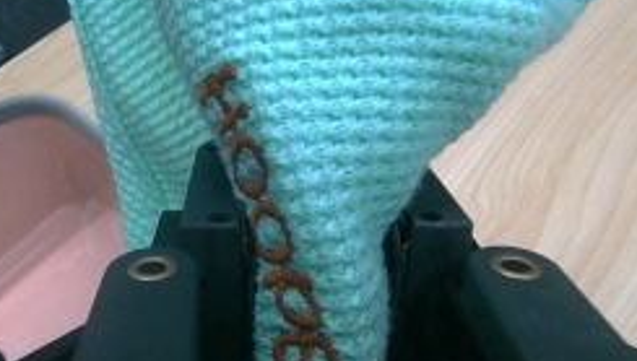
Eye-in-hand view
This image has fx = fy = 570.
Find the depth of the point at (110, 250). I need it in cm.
31.3
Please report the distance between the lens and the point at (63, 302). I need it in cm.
29.7
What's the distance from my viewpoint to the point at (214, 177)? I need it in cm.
9.3
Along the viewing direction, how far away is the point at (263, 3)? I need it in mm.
77
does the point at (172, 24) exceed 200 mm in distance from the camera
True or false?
false
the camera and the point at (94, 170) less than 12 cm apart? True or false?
false
